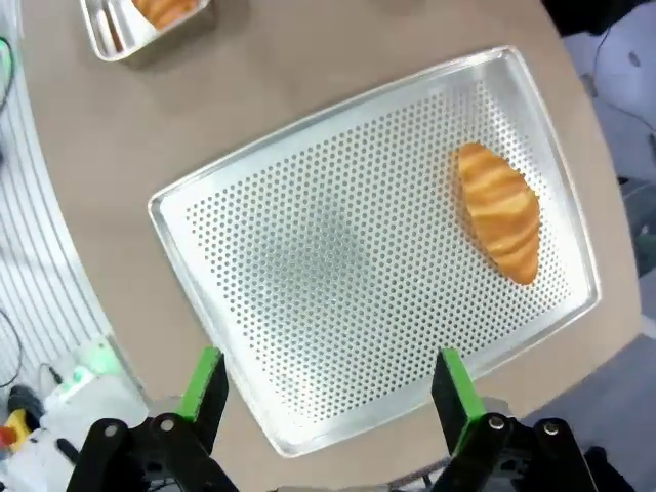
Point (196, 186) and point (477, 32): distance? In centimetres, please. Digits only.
33
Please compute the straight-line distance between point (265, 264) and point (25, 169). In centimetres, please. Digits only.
48
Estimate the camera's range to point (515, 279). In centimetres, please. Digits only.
33
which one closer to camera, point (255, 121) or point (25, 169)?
point (255, 121)
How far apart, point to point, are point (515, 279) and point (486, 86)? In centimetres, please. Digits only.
20
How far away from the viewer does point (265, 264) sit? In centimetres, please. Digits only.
35
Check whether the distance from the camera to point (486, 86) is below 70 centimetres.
Yes.
